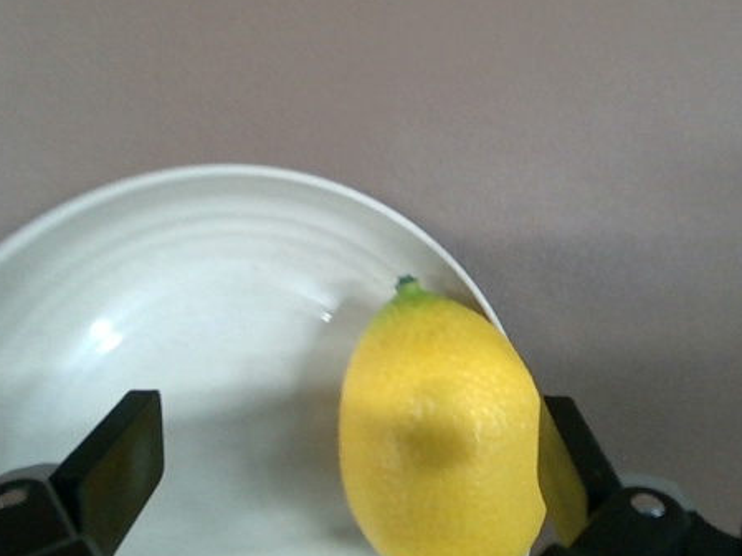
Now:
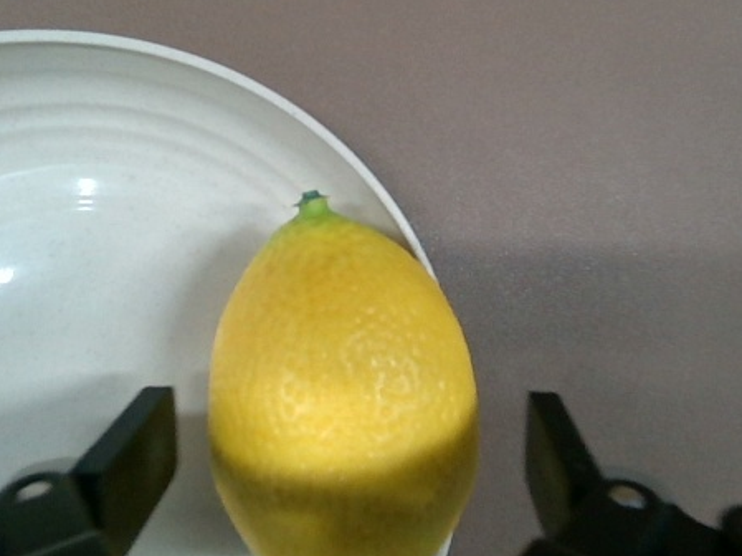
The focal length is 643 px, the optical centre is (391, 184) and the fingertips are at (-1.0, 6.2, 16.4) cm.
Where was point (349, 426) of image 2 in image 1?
[459, 463]
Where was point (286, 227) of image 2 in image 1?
[390, 307]
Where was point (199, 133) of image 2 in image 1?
[306, 229]
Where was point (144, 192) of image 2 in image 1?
[266, 278]
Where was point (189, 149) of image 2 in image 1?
[297, 241]
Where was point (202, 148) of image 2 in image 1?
[309, 239]
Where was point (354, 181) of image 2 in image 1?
[433, 259]
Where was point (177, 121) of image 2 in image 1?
[289, 221]
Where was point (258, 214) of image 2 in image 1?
[357, 287]
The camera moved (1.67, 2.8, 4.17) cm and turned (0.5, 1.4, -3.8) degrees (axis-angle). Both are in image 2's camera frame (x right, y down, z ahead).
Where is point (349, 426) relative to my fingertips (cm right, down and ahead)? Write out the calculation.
In image 1: (459, 463)
Lens distortion: small
With the camera's turn undone = (459, 463) rotated by (-0.5, -1.4, 3.8) degrees = (425, 473)
Shift in x = 425 - 349 = 76 px
Pixels from centre = 425 - 391 = 34 px
Depth = (focal length * move right - pixels from centre * move ahead) / shift = (643 * 1.67 - 34 * 4.17) / 76 = (1073.81 - 141.78) / 76 = 932.03 / 76 = 12.3 cm
Right of the camera = (x - centre x) * depth / focal length = (349 - 391) * 12.3 / 643 = -0.8 cm
Down from the camera = (y - centre y) * depth / focal length = (426 - 184) * 12.3 / 643 = 4.6 cm
From the fingertips = (right, down, depth) - fingertips = (-0.8, 4.6, 12.3) - (-1.0, 6.2, 16.4) = (0.2, -1.6, -4.1) cm
Between the fingers? no
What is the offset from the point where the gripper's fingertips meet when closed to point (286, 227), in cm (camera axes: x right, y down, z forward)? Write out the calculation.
In image 1: (390, 307)
Lens distortion: small
With the camera's turn undone = (390, 307) rotated by (-0.5, -1.4, 3.8) degrees = (366, 312)
Shift in y = 312 - 227 = 85 px
Pixels from centre = 312 - 184 = 128 px
Depth = (focal length * move down - pixels from centre * move ahead) / shift = (643 * 2.8 - 128 * 4.17) / 85 = (1800.4 - 533.76) / 85 = 1266.64 / 85 = 14.9 cm
Right of the camera = (x - centre x) * depth / focal length = (286 - 391) * 14.9 / 643 = -2.4 cm
Down from the camera = (y - centre y) * depth / focal length = (227 - 184) * 14.9 / 643 = 1.0 cm
From the fingertips = (right, down, depth) - fingertips = (-2.4, 1.0, 14.9) - (-1.0, 6.2, 16.4) = (-1.4, -5.2, -1.5) cm
Between the fingers? no
